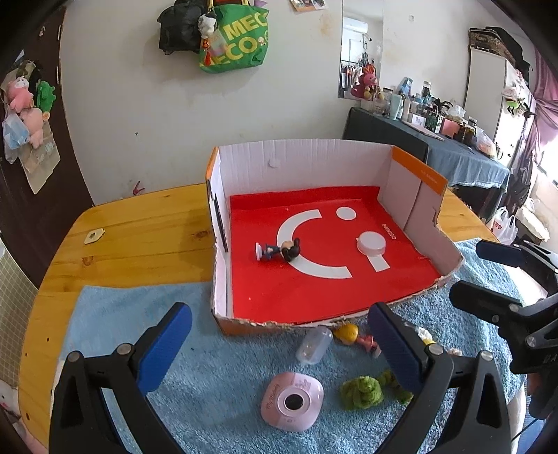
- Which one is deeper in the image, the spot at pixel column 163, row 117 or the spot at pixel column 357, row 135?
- That's the spot at pixel column 357, row 135.
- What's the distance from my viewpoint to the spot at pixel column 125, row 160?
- Roughly 102.0 cm.
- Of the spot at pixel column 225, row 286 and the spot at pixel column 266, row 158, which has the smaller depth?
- The spot at pixel column 225, row 286 is nearer the lens.
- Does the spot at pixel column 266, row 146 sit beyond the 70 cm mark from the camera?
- No
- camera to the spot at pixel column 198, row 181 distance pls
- That's 126.3 cm.
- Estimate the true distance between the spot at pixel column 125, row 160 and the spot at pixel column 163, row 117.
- It comes to 37.9 cm.
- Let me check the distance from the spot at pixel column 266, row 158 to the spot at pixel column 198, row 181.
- They're about 112.8 cm apart.
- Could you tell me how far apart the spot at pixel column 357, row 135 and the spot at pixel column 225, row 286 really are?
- Roughly 123.7 cm in a straight line.
